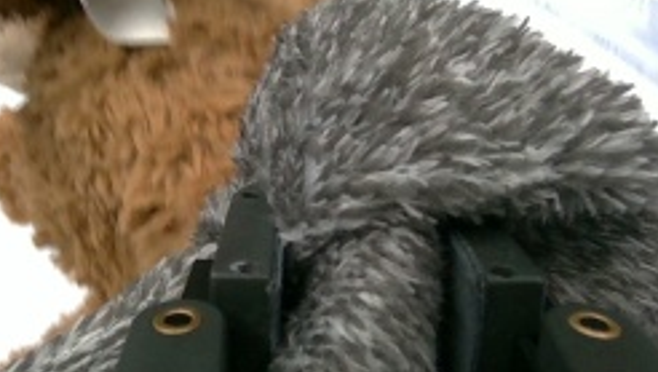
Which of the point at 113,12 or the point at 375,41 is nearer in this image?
the point at 375,41

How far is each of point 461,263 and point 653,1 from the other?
27.3 centimetres

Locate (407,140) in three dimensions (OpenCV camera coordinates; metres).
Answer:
(0.011, -0.006, 0.082)

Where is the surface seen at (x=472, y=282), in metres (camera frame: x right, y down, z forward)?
(0.018, 0.012, 0.074)

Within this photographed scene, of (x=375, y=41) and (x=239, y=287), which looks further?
(x=375, y=41)

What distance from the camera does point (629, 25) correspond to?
28.3cm

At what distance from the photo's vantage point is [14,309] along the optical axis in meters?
0.236

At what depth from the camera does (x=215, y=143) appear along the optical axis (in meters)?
0.162

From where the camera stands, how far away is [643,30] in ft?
0.921

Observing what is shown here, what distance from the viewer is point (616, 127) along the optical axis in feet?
0.279

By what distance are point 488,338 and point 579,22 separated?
258mm

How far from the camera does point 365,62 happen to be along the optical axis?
0.293ft

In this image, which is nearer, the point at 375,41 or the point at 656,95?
the point at 375,41

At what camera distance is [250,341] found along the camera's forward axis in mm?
72

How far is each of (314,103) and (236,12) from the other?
0.102 meters

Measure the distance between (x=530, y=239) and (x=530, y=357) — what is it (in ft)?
0.082

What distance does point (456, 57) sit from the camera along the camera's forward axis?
8.9 centimetres

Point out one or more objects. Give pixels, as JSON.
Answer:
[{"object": "bear", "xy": [127, 116]}]
